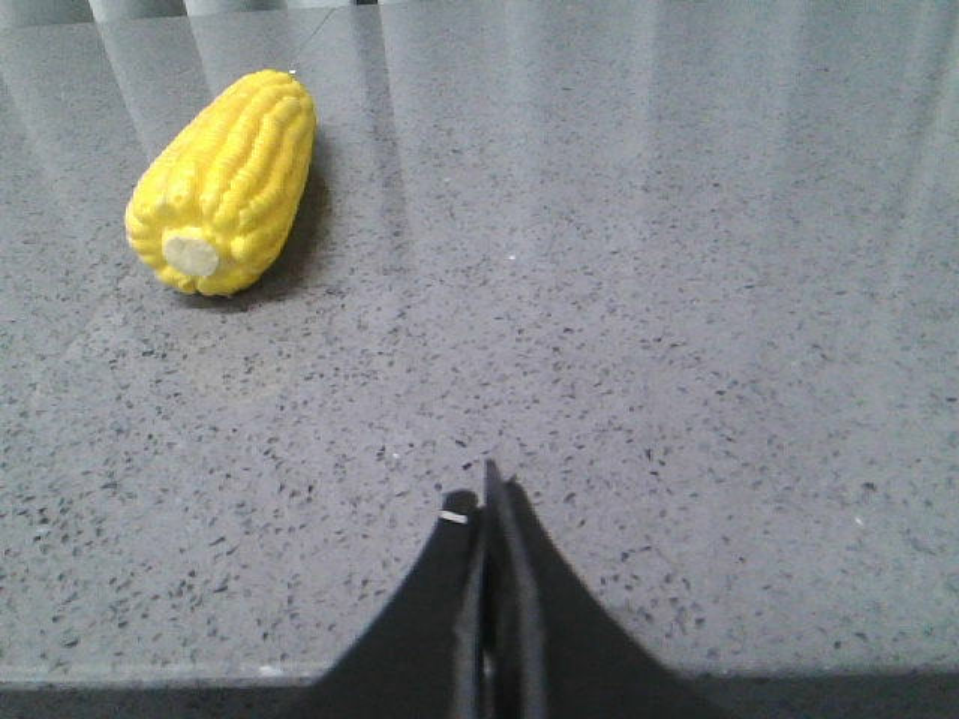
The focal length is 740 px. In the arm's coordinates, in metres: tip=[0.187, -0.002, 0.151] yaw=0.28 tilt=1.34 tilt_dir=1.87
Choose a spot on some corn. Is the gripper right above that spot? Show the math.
Corn: pixel (212, 210)
Going straight down, the gripper lands at: (514, 700)
Gap right in the image ≈ -0.089 m
Gap up in the image ≈ 0.144 m
Image right, in the arm's axes = (cos(yaw), sin(yaw)) = (cos(0.28), sin(0.28)) = (0.961, 0.276)
Image up, in the arm's axes = (-sin(yaw), cos(yaw)) = (-0.276, 0.961)
Move = gap right × image right + gap up × image up = -0.089 × (0.961, 0.276) + 0.144 × (-0.276, 0.961) = (-0.125, 0.114) m
Target = tip + move = (0.187, -0.002) + (-0.125, 0.114) = (0.062, 0.112) m
Length of the move = √((-0.125)² + 0.114²) = 0.169 m
Lined up (within 0.02 m)? 0.169 ≥ 0.02, so no
